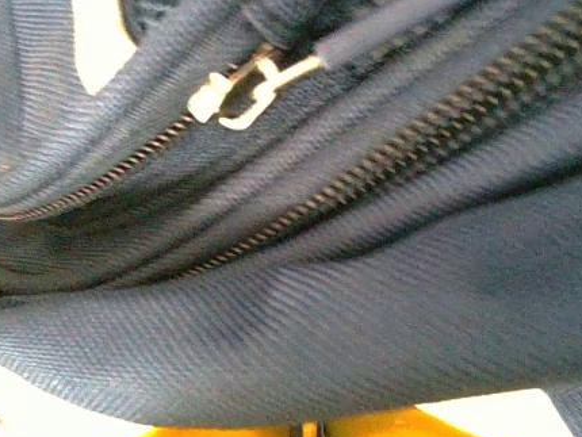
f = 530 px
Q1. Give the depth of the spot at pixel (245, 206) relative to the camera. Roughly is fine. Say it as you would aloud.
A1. Nine centimetres.

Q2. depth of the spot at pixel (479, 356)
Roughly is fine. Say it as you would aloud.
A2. Seven centimetres.

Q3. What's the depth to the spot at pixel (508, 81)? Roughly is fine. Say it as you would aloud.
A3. Seven centimetres.

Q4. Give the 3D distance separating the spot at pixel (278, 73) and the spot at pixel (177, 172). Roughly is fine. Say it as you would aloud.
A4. Three centimetres.

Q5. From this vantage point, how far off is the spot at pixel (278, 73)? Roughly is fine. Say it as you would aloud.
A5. Eight centimetres.

